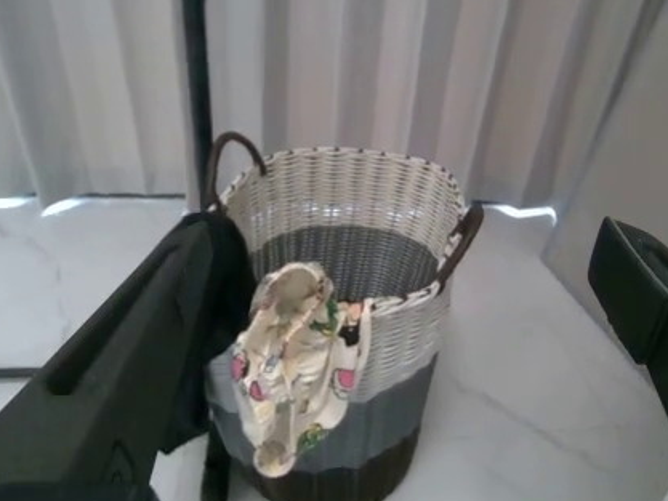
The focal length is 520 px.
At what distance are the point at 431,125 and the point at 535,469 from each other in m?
0.94

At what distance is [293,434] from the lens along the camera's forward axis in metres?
0.52

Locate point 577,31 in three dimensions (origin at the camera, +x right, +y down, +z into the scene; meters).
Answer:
(0.642, -0.580, 1.317)

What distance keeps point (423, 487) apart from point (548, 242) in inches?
35.15

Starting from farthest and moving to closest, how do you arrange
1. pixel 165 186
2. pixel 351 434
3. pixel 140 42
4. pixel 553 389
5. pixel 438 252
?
1. pixel 165 186
2. pixel 140 42
3. pixel 553 389
4. pixel 438 252
5. pixel 351 434

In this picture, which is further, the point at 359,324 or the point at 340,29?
the point at 340,29

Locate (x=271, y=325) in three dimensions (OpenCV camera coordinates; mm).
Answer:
(-57, 69, 485)

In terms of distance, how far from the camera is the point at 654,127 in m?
1.15

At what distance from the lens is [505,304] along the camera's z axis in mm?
1273

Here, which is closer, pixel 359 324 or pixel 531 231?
pixel 359 324

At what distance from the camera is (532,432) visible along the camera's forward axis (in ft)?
3.18

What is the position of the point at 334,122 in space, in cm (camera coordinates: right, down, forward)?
(0.2, -36.1, 145.7)

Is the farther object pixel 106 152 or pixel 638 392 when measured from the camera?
pixel 106 152

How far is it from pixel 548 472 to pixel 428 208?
51.8 centimetres

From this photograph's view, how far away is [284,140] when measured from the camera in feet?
4.91

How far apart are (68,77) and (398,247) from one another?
98.8 centimetres

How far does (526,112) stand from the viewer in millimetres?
1458

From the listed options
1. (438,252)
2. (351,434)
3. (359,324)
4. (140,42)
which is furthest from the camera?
(140,42)

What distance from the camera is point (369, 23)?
1318 mm

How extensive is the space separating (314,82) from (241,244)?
100.5 centimetres

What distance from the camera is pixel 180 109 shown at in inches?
55.11

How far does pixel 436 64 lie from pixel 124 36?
2.588 ft

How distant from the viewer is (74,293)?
118.2cm
